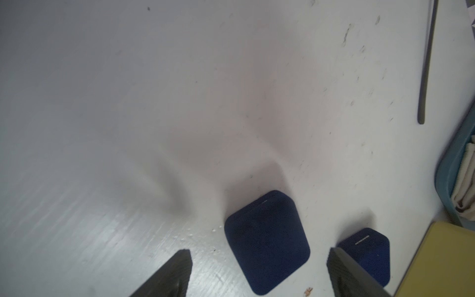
In the photo, does the blue tray at (447, 169) appear to the left of the hand?
no
How much more must the gripper move forward for its fingers to be level with the blue tray at (447, 169) (metres)? Leave out the unit.
0.129
